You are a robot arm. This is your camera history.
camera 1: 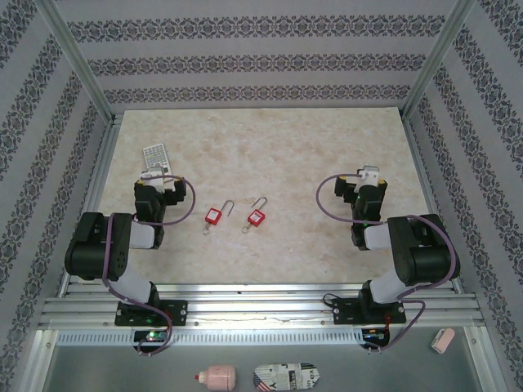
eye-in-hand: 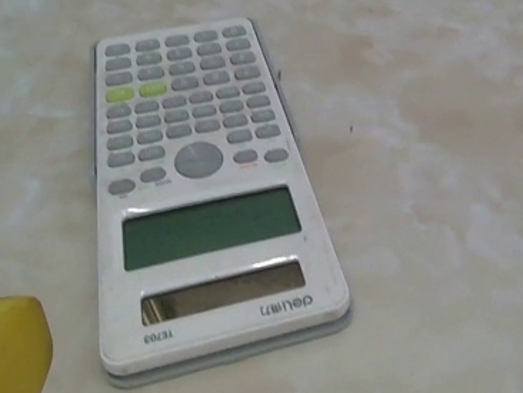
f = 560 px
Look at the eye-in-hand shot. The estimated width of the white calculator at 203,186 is 7.7 cm.
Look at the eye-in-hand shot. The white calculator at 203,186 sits 20.8 cm from the camera.
